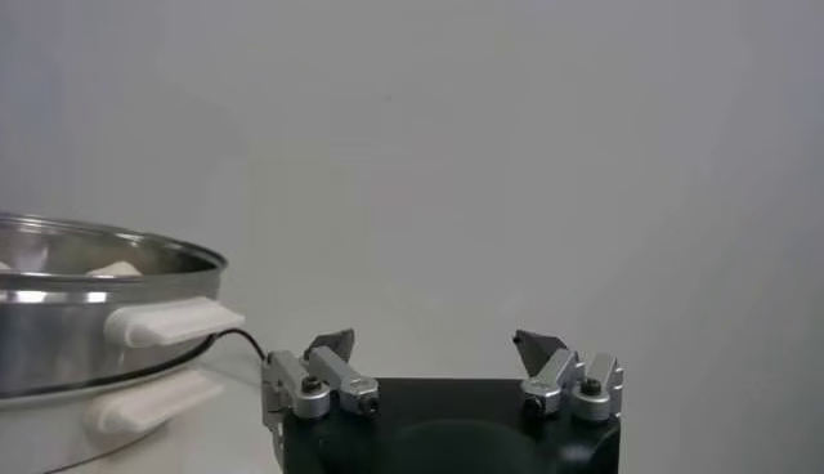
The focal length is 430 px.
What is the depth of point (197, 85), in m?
0.683
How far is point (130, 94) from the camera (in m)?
0.716
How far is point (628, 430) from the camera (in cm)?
50.1
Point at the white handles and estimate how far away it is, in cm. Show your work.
Pixel: (168, 322)
Opposite edges: (104, 331), (237, 313)
Span in the image = sqrt((237 - 104)^2 + (331 - 313)^2) = 134 px
Real span: about 9.0 cm
Depth = focal length * real span / span in the image = 430 * 9.0 / 134 = 28.9 cm
